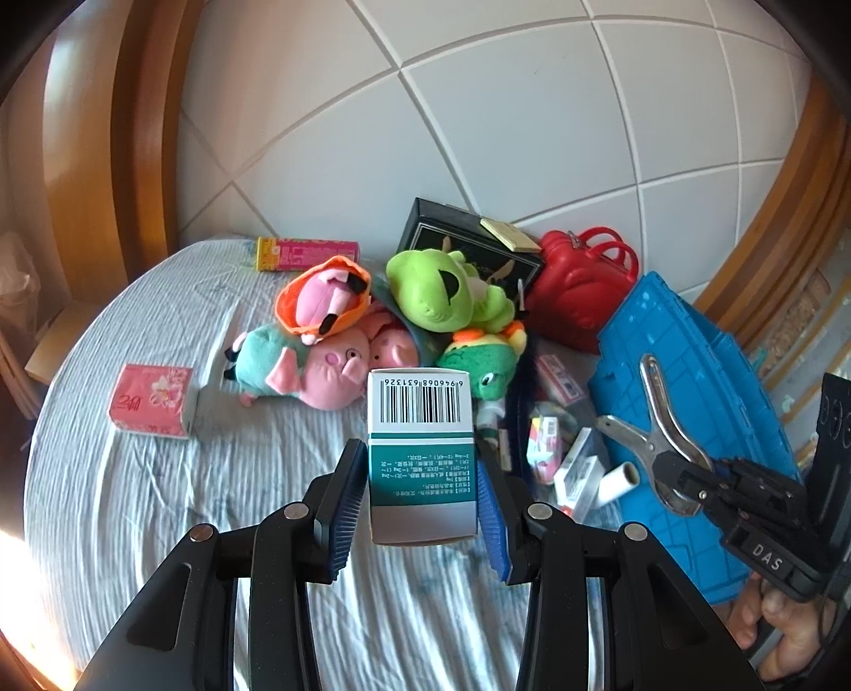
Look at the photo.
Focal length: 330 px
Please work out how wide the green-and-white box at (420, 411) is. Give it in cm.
Best guess: 3.4 centimetres.
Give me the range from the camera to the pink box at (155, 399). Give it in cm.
It's 30.9 centimetres away.
